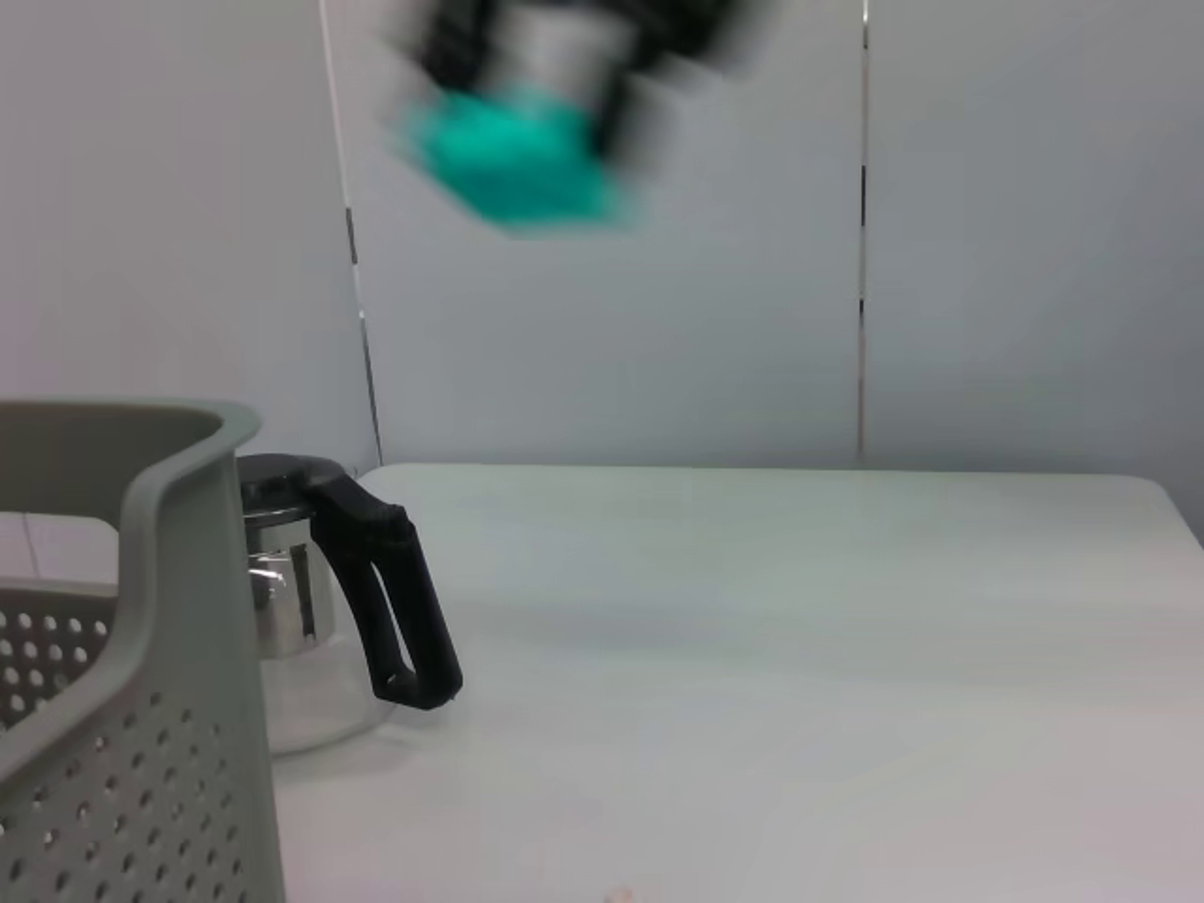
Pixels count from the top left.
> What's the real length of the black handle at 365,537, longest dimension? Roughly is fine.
It measures roughly 11 cm.
